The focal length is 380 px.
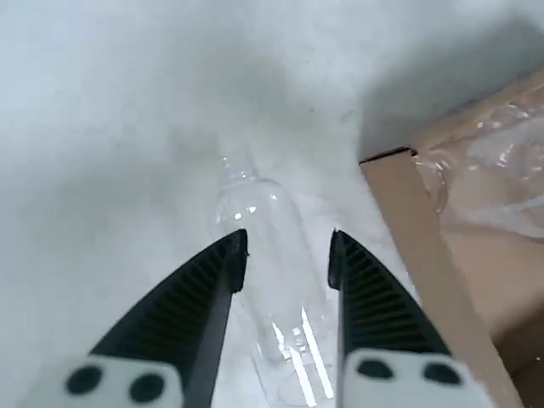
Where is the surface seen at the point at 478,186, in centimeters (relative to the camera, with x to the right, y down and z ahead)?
(11.0, -1.0, 21.3)

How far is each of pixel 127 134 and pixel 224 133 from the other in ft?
0.159

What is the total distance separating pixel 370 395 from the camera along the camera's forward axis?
0.070 m

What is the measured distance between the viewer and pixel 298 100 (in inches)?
8.27

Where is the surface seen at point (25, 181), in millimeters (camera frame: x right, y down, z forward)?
(-122, -11, 185)

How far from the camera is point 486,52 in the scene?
230 mm

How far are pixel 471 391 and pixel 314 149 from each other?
153mm

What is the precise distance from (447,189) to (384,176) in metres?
0.048

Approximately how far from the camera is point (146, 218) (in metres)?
0.192

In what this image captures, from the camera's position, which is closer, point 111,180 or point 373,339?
point 373,339

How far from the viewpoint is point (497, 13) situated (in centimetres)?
23.4

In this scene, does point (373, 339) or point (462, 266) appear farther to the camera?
point (462, 266)

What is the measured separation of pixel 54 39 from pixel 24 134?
0.166 feet

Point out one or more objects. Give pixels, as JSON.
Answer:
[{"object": "uncapped clear bottle", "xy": [272, 221]}]

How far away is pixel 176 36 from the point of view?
203mm

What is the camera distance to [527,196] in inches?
8.52

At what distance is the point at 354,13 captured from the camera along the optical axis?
220mm
